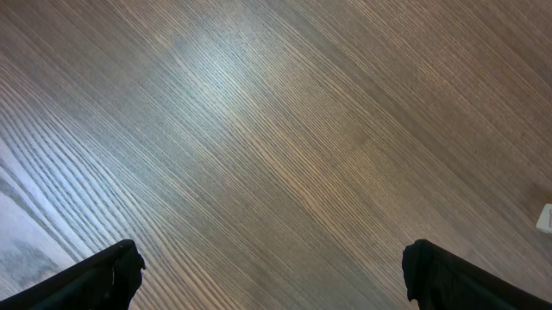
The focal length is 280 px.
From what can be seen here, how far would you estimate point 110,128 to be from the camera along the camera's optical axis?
289mm

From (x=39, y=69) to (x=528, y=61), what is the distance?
0.52m

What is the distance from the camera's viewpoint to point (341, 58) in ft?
0.98

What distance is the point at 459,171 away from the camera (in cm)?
29.9

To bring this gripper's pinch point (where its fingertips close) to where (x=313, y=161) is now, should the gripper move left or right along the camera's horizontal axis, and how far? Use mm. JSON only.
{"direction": "right", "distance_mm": 39}

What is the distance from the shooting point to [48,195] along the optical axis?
28.6 centimetres

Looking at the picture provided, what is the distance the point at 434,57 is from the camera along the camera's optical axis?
300 mm

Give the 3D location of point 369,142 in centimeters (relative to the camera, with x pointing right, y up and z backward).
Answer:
(9.7, 1.4, -29.7)

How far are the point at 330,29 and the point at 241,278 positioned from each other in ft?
0.92

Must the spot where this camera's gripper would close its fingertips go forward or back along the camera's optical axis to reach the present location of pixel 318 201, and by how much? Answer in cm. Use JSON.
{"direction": "forward", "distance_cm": 19.9}

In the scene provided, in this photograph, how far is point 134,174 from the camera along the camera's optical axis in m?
0.29

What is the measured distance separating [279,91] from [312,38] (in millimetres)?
67

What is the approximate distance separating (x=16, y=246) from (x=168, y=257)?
155 mm

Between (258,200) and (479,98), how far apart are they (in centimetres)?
26.3

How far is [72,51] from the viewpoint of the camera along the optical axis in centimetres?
28.9

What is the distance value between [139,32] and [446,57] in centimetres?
32.9

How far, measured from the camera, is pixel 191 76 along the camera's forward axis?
0.960 feet

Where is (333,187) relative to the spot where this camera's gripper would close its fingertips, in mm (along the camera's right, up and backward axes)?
(60, 1, -200)

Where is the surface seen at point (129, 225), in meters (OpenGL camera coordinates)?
(-0.153, -0.072, -0.288)

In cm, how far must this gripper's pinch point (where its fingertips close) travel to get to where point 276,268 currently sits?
21.4

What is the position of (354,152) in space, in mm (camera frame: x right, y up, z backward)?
(81, 3, -296)

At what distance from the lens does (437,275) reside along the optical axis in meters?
0.08
